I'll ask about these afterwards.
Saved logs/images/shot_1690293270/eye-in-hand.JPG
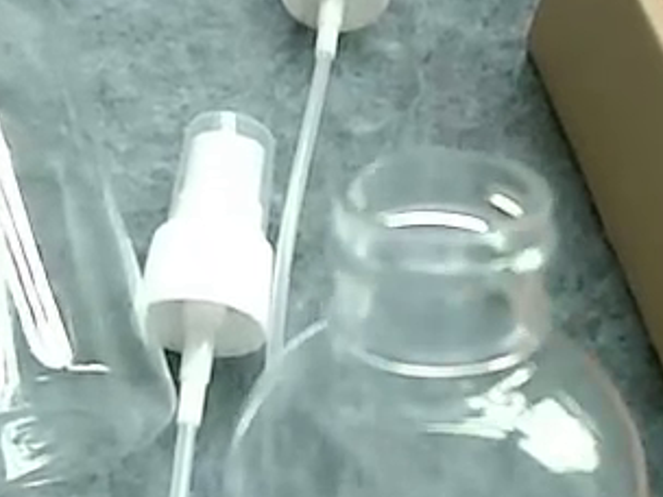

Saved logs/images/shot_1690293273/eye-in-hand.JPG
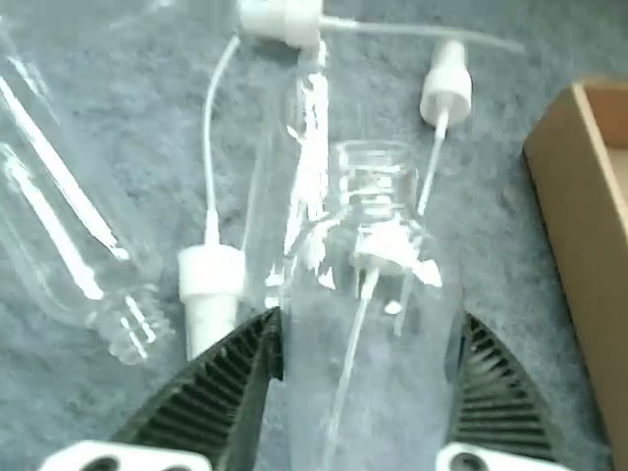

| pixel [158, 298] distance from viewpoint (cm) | 16.8 |
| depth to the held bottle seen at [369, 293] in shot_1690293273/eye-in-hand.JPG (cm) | 10.5 |
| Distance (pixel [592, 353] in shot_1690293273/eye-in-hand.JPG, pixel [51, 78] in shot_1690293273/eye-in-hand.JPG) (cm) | 25.9 |
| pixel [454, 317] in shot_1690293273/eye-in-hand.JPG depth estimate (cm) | 11.0 |
